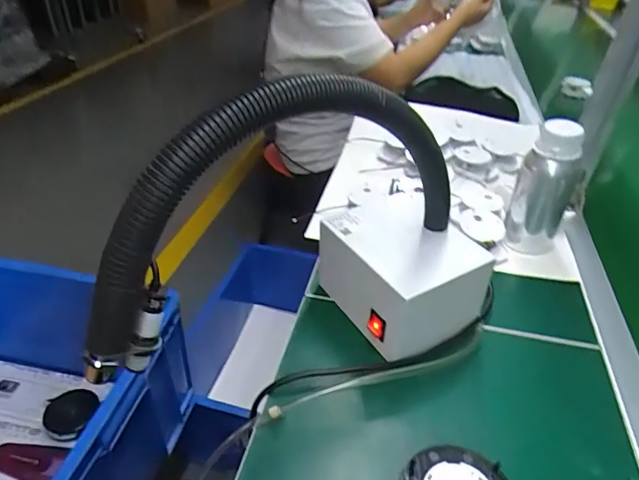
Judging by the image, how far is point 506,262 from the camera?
0.649 m

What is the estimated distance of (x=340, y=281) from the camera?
55.4cm

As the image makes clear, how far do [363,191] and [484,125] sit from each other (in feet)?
1.232

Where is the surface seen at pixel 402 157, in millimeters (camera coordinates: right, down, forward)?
(156, -154, 861)

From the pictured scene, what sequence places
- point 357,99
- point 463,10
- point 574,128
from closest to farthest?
1. point 357,99
2. point 574,128
3. point 463,10

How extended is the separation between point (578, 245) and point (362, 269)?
367mm

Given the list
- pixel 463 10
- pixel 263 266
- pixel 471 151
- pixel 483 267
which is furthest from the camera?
pixel 263 266

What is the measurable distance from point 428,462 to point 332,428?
9.2 centimetres

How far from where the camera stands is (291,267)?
4.494 feet

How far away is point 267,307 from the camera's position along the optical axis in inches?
57.68

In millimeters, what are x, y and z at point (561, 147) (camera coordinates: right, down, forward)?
(303, -116, 579)

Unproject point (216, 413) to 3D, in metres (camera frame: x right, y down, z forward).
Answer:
(-0.212, 0.358, 0.950)

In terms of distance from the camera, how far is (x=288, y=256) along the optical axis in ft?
4.410

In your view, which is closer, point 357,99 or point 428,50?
point 357,99

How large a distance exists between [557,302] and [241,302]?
1.008 meters

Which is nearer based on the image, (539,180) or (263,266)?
(539,180)

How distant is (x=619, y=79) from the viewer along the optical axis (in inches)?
25.81

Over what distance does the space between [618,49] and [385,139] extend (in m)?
0.400

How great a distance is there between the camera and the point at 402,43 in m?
1.457

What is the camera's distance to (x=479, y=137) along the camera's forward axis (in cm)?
90.5

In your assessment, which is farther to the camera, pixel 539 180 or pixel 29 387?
pixel 29 387

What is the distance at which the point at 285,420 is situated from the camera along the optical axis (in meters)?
0.438

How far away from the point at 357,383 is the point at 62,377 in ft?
2.624
